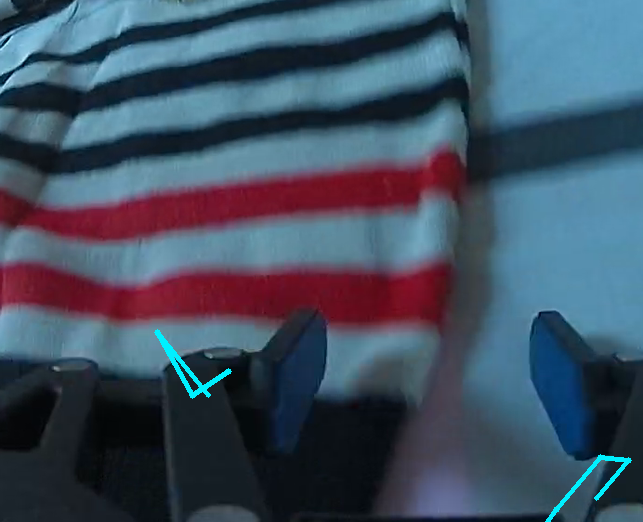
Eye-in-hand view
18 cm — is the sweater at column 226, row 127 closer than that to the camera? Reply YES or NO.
NO
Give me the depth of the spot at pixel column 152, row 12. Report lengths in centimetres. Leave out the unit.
32.0
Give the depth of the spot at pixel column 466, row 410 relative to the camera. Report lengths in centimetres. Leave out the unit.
15.9
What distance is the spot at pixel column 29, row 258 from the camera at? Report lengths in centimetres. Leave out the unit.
24.0
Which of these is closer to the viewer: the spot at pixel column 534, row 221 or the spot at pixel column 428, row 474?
spot at pixel column 428, row 474
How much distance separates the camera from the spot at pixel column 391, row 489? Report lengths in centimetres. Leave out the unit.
15.5
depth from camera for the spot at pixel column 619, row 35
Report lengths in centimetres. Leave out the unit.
21.3
